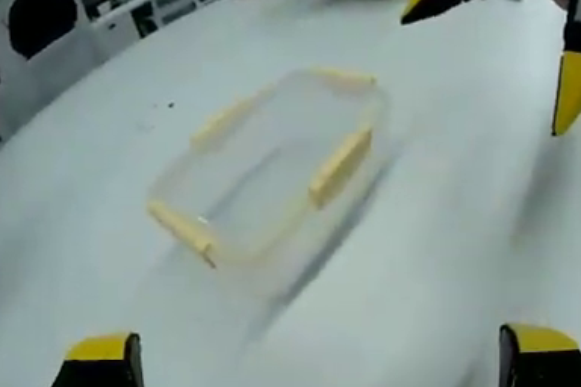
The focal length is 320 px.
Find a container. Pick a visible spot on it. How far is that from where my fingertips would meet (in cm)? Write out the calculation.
Where the fingertips would meet: pixel (314, 309), depth ≈ 12.4 cm
Container: pixel (268, 185), depth ≈ 28.1 cm
Ahead = object depth − fingertip depth = 28.1 − 12.4 = 15.7 cm
Right of the fingertips ≈ -4.3 cm
Down from the fingertips ≈ -5.1 cm
Total distance = √(ahead² + right² + down²) = √(15.7² + (-4.3)² + (-5.1)²) = 17.1 cm
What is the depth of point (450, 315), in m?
0.18
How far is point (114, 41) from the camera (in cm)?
201.2
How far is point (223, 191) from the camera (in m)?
0.28
